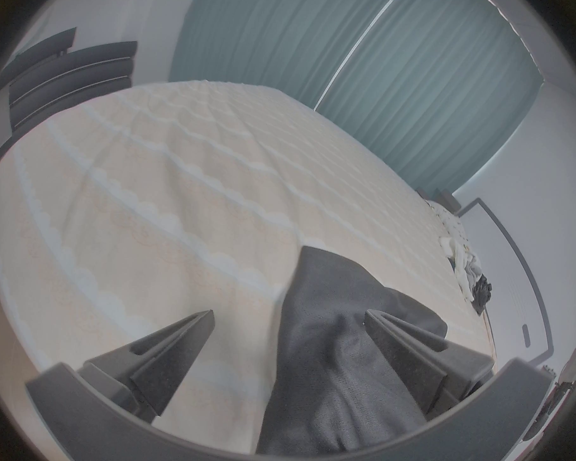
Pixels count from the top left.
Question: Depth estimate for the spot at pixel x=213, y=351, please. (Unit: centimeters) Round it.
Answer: The camera is 9 centimeters from the spot at pixel x=213, y=351.

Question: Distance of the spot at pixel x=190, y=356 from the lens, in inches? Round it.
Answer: 2 inches, roughly.

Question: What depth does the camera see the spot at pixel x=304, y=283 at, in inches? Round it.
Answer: About 6 inches from the camera.

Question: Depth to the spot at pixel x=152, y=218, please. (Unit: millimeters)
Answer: Close to 113 millimeters.

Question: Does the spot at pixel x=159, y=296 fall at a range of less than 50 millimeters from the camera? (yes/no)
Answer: No.

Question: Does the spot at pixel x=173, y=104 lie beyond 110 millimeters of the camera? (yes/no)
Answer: Yes.

